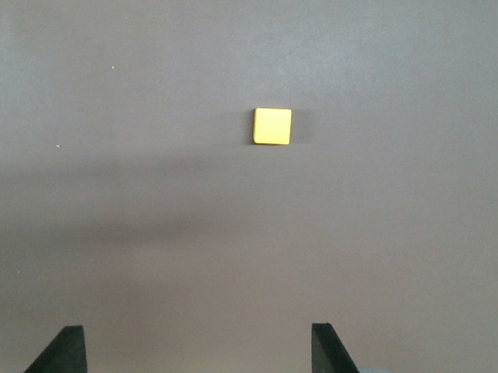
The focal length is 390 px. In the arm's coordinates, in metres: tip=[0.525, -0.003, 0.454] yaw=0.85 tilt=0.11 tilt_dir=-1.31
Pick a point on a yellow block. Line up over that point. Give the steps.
Yellow block: pixel (273, 121)
Where the gripper would land: (232, 167)
Gap right in the picture ≈ 0.061 m
Gap up in the picture ≈ 0.073 m
Picture right, in the arm's axes = (cos(yaw), sin(yaw)) = (cos(0.85), sin(0.85)) = (0.660, 0.751)
Picture up, in the arm's axes = (-sin(yaw), cos(yaw)) = (-0.751, 0.660)
Move = gap right * picture right + gap up * picture up = 0.061 * (0.660, 0.751) + 0.073 * (-0.751, 0.660) = (-0.015, 0.094) m
Target = tip + move = (0.525, -0.003) + (-0.015, 0.094) = (0.510, 0.091) m
Length of the move = sqrt((-0.015)^2 + 0.094^2) = 0.095 m
Already lined up (within 0.02 m)? 0.095 >= 0.02, so no
